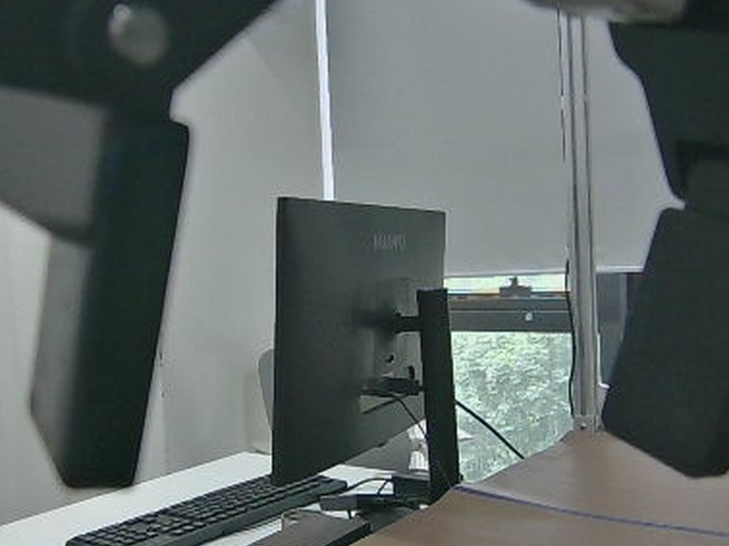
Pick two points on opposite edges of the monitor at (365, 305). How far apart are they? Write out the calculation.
Actual size ≈ 31.1 cm
Endpoints: (365, 205), (365, 450)
Size in pixels = 450 - 205 = 245 px
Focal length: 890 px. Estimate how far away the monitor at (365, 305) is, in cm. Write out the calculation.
Distance = focal length · actual size / size in pixels = 890 · 31.1 / 245 = 113.0 cm
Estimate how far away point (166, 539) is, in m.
1.187
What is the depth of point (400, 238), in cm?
122.6
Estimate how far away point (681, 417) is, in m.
0.137
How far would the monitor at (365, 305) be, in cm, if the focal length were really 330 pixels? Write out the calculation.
Distance = focal length · actual size / size in pixels = 330 · 31.1 / 245 = 41.9 cm
